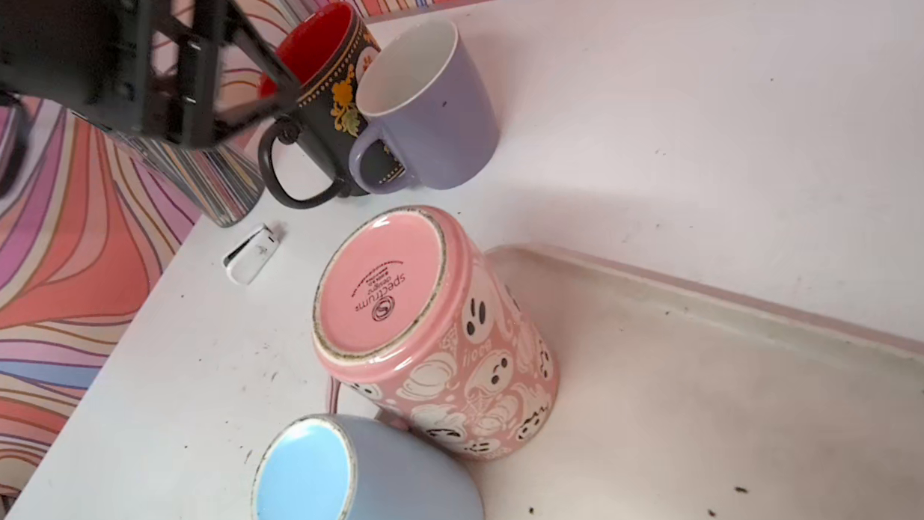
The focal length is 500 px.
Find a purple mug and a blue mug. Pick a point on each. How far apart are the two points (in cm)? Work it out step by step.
Purple mug: pixel (423, 102), depth ≈ 34.2 cm
Blue mug: pixel (368, 516), depth ≈ 20.1 cm
Gap in the image plane ≈ 21.4 cm
Depth gap = 34.2 - 20.1 = 14.1 cm
Straight-line distance = sqrt(gap in the image plane^2 + depth gap^2) = sqrt(21.4^2 + 14.1^2) = 25.6 cm
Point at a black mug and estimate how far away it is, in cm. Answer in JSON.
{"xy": [333, 126], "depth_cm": 40.8}
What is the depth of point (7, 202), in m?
0.567
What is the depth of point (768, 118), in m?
0.289
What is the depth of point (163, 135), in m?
0.228
